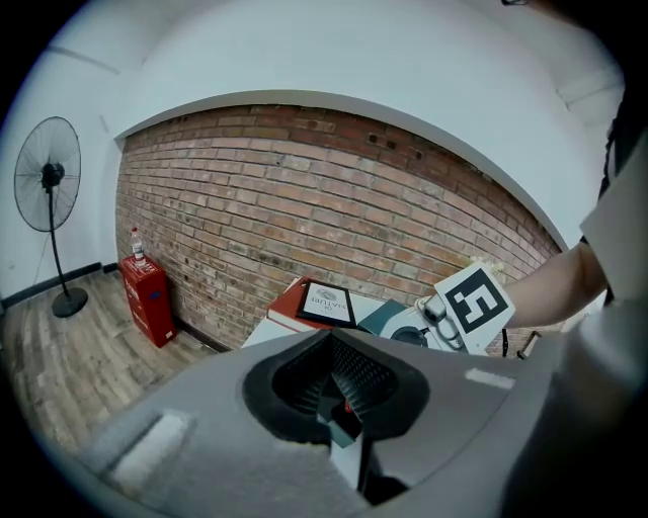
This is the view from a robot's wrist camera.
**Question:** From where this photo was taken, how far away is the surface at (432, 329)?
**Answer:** Around 0.158 meters.

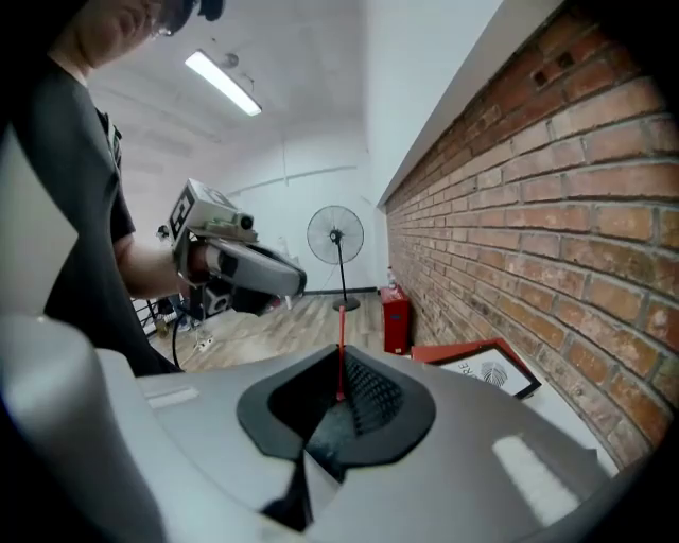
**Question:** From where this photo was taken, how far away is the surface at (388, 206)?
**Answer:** Around 2.099 meters.

